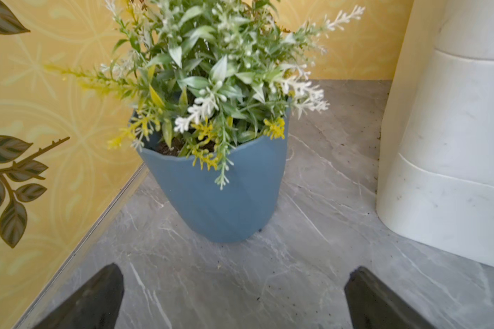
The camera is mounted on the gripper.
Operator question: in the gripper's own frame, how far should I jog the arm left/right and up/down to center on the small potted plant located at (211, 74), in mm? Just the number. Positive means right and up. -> (-10, 63)
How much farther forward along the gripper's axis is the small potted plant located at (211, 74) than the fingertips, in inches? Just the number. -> 2.6
